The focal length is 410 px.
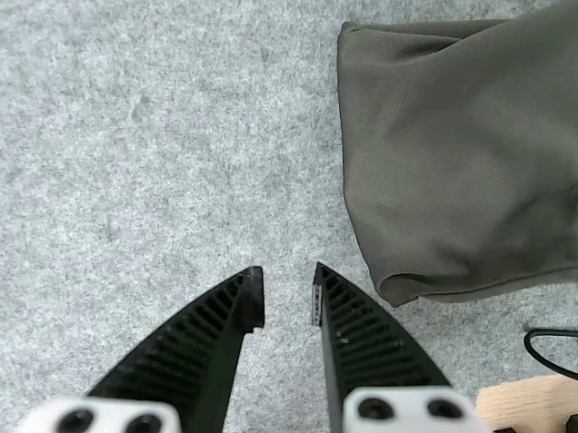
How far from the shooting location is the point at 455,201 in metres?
0.239

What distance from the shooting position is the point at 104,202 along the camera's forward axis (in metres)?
0.236

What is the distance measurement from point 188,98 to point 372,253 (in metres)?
0.137

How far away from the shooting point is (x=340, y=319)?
104mm

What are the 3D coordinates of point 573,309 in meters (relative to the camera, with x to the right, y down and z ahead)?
(0.174, 0.057, 0.258)

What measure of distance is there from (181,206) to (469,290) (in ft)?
0.585

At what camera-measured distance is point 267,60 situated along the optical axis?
0.219 m

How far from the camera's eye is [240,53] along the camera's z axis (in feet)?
0.716

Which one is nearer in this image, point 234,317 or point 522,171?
point 234,317

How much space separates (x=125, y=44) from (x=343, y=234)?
0.518ft

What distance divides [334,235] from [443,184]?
0.222 feet

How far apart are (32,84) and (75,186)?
5.8 cm

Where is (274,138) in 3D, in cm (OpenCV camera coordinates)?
(-0.8, -4.4, 22.9)

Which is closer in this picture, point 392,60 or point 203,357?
point 203,357

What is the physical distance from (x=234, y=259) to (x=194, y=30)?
5.04 inches

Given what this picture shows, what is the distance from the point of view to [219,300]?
116mm

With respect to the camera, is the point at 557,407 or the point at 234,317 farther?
the point at 557,407

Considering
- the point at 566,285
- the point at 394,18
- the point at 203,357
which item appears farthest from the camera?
the point at 566,285

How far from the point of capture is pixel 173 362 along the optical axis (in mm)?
90

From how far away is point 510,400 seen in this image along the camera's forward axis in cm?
27.3

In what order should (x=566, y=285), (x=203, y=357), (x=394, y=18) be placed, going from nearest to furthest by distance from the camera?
(x=203, y=357)
(x=394, y=18)
(x=566, y=285)

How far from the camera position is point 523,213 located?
242 millimetres

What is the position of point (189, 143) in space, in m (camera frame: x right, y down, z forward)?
(-0.056, -0.041, 0.229)
